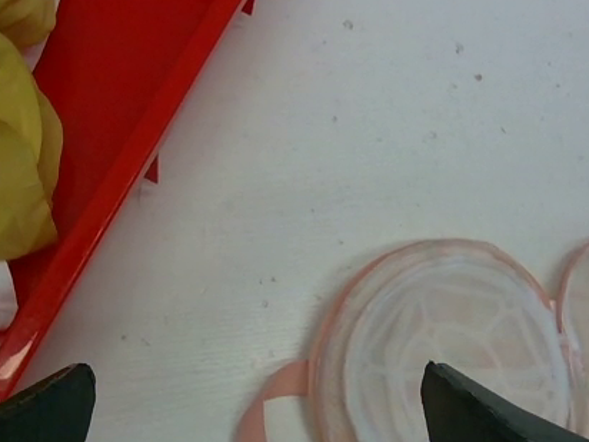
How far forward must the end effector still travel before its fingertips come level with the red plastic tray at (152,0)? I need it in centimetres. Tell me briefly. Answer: Approximately 31.4 cm.
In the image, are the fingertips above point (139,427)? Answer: Yes.
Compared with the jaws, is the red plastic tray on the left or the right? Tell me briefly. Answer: Hmm, left.
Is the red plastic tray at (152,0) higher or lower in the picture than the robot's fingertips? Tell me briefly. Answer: The red plastic tray at (152,0) is higher in the picture.
